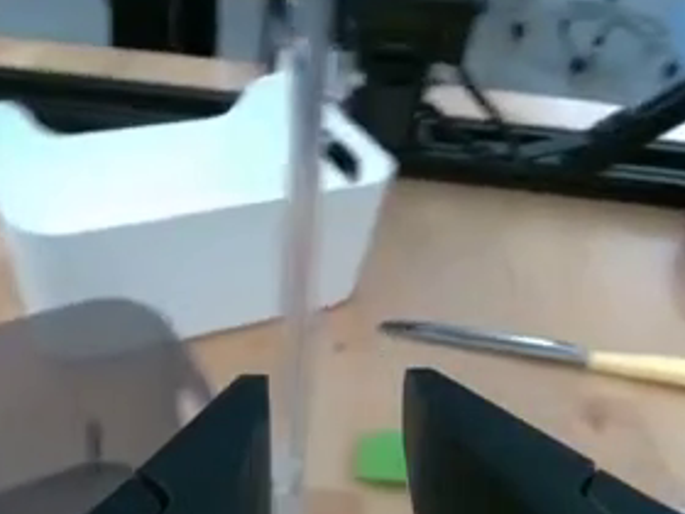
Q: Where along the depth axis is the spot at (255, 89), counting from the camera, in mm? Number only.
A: 483
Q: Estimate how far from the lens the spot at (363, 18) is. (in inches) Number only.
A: 20.9
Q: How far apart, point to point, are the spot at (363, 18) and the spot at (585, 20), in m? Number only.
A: 3.143
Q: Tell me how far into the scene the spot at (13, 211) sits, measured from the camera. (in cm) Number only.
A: 35.1
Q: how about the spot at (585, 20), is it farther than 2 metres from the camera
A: yes
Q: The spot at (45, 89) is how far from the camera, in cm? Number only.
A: 58.2
